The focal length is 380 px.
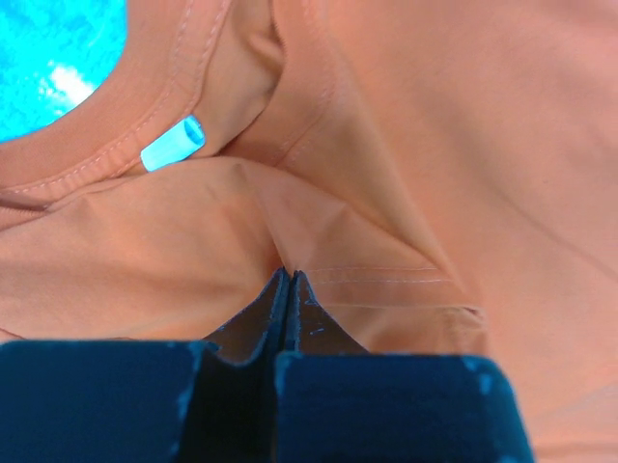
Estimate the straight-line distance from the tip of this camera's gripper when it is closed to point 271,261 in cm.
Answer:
2.0

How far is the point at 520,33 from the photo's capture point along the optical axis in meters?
0.147

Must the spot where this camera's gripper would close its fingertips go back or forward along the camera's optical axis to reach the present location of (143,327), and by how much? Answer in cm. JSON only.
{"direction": "forward", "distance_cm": 2.0}

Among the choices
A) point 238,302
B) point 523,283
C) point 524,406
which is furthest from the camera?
point 524,406

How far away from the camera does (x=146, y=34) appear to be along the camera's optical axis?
129 mm

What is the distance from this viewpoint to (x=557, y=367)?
9.14 inches

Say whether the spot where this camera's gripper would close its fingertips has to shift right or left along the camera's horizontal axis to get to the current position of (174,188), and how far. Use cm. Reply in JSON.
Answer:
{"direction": "left", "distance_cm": 4.6}

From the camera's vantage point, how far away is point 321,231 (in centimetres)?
16.5

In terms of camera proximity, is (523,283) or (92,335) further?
(523,283)

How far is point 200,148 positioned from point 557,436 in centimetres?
30.2

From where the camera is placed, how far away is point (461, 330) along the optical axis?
7.87 inches

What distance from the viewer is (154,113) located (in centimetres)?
13.7

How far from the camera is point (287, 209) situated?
0.157 meters

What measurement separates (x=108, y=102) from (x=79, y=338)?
107 millimetres

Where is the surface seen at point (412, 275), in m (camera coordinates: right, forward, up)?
(0.050, 0.178, -0.020)

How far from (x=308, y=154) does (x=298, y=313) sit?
7.7 cm

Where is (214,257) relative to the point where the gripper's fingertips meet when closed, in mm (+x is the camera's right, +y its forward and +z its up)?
(-34, 12, 8)

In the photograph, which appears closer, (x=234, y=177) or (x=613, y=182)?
(x=234, y=177)

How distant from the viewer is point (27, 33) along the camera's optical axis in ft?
0.409

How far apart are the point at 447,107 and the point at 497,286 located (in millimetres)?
101

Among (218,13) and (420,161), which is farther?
(420,161)

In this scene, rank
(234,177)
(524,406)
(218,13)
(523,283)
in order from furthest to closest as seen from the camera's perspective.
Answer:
(524,406)
(523,283)
(234,177)
(218,13)

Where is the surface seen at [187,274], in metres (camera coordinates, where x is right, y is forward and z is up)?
(-0.052, 0.163, -0.017)

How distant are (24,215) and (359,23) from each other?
0.147 meters

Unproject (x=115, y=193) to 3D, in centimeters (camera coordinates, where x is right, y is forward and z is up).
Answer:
(-7.4, 14.5, 1.6)

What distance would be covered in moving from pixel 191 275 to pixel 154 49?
89 millimetres

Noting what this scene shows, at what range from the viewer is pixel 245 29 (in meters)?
0.133
